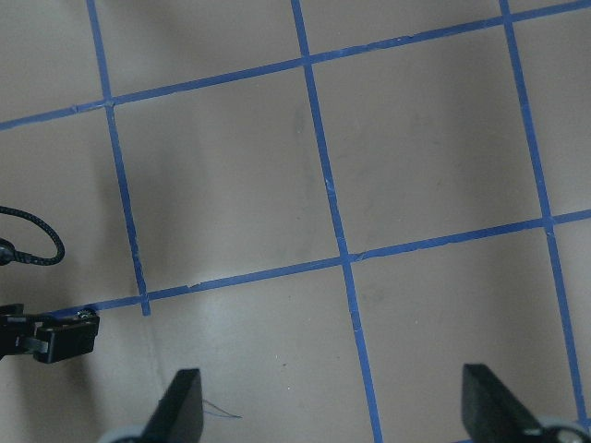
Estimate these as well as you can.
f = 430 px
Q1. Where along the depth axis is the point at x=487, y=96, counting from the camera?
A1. 0.496 metres

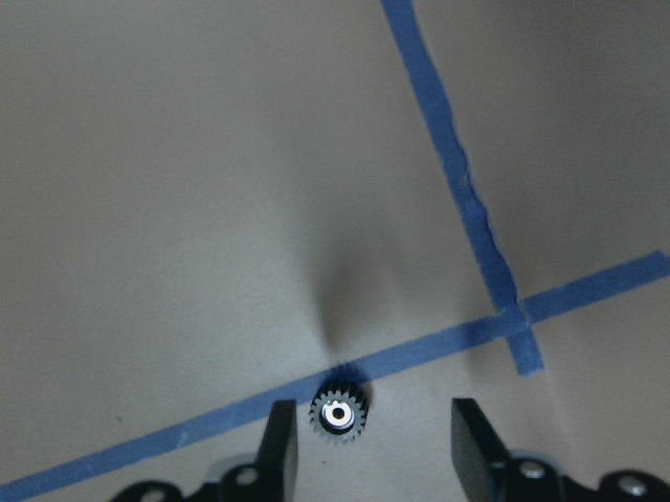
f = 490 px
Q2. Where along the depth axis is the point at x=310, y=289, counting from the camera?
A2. 0.186 metres

